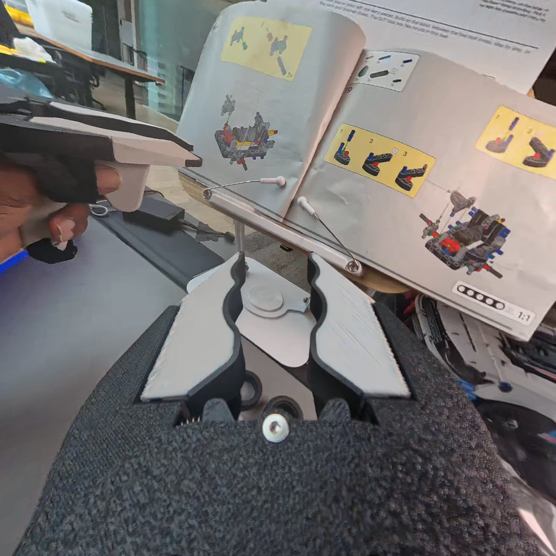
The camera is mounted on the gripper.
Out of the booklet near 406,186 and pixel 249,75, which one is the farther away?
Pixel 249,75.
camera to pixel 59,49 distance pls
About 236.5 cm.
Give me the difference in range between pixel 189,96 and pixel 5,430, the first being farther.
About 11.7 cm.
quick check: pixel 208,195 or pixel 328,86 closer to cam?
Pixel 328,86.
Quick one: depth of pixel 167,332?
About 8.0 cm.
